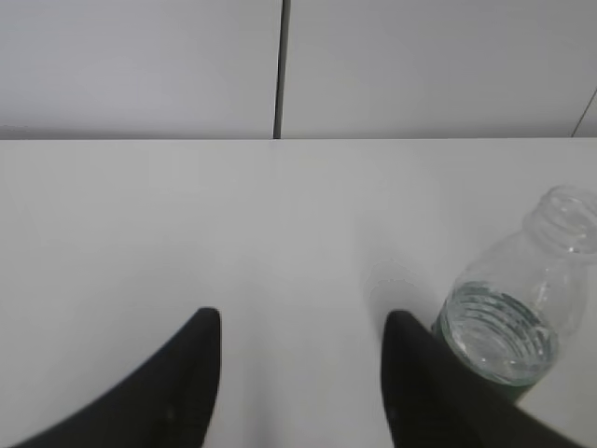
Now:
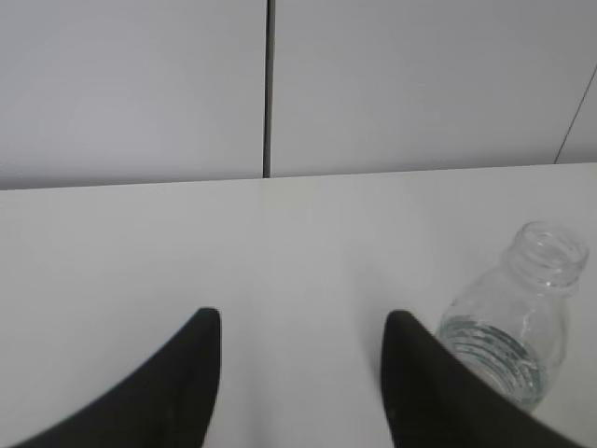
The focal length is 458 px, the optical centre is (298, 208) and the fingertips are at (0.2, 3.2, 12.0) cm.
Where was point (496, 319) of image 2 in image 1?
[509, 287]
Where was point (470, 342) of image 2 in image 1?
[480, 308]
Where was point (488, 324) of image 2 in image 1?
[501, 291]
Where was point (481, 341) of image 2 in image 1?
[492, 307]
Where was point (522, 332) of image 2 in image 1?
[537, 301]
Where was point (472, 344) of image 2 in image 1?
[482, 311]
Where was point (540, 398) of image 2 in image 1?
[550, 365]
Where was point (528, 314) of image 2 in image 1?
[546, 281]
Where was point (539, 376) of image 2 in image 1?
[550, 344]
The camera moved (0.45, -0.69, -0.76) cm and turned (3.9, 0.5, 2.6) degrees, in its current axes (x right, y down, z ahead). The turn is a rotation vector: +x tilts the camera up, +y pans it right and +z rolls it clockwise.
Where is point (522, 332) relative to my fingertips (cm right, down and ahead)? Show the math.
In image 1: (537, 301)
Lens distortion: small
Without the rotation = (537, 301) rotated by (-3.9, -0.5, -2.6) degrees = (540, 322)
Shift in x = 540 - 522 = 18 px
Pixels from centre = 540 - 298 = 242 px
Depth = (focal length · move right - pixels from centre · move ahead) / shift = (458 · 0.45 - 242 · (-0.76)) / 18 = (206.1 - (-183.92)) / 18 = 390.02 / 18 = 21.7 cm
Right of the camera = (x - centre x) · depth / focal length = (522 - 298) · 21.7 / 458 = 10.6 cm
Down from the camera = (y - centre y) · depth / focal length = (332 - 208) · 21.7 / 458 = 5.9 cm
Offset = (right, down, depth) - fingertips = (10.6, 5.9, 21.7) - (0.2, 3.2, 12.0) = (10.4, 2.7, 9.7) cm
Would the fingertips close on that exact spot? no
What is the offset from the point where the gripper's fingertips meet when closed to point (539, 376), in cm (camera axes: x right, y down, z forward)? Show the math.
In image 1: (550, 344)
Lens distortion: small
Without the rotation = (550, 344) rotated by (-3.9, -0.5, -2.6) degrees = (557, 366)
Shift in x = 557 - 539 = 18 px
Pixels from centre = 557 - 298 = 259 px
Depth = (focal length · move right - pixels from centre · move ahead) / shift = (458 · 0.45 - 259 · (-0.76)) / 18 = (206.1 - (-196.84)) / 18 = 402.94 / 18 = 22.4 cm
Right of the camera = (x - centre x) · depth / focal length = (539 - 298) · 22.4 / 458 = 11.8 cm
Down from the camera = (y - centre y) · depth / focal length = (376 - 208) · 22.4 / 458 = 8.2 cm
Offset = (right, down, depth) - fingertips = (11.8, 8.2, 22.4) - (0.2, 3.2, 12.0) = (11.6, 5.0, 10.4) cm
Would the fingertips close on that exact spot? no
